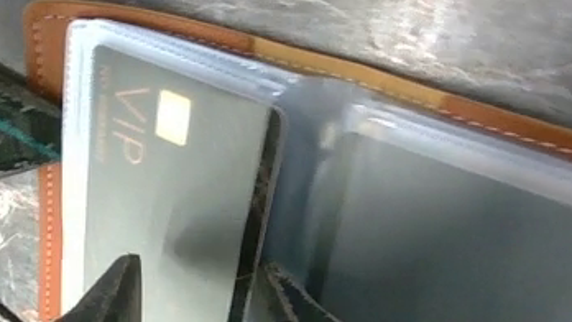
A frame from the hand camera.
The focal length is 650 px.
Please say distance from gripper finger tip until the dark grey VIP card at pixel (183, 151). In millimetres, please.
around 29 mm
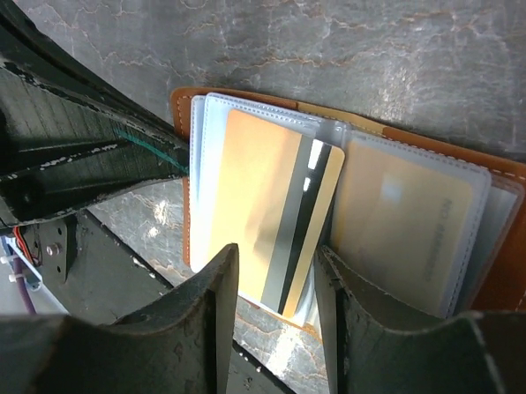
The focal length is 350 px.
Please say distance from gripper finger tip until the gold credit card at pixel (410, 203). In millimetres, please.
around 62 mm
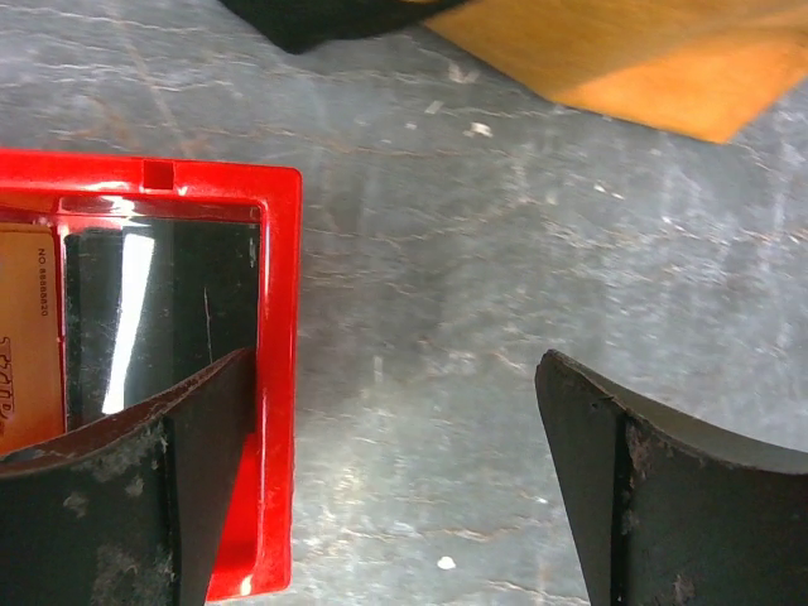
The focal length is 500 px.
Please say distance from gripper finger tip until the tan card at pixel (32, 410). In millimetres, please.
around 106 mm
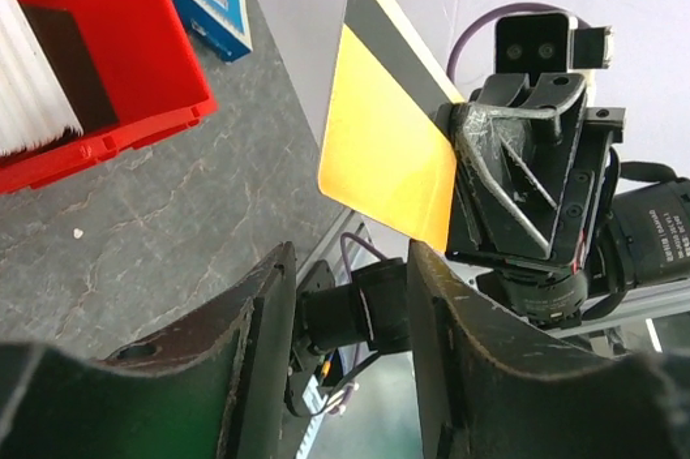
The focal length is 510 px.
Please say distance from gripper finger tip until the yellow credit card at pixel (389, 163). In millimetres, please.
around 34 mm
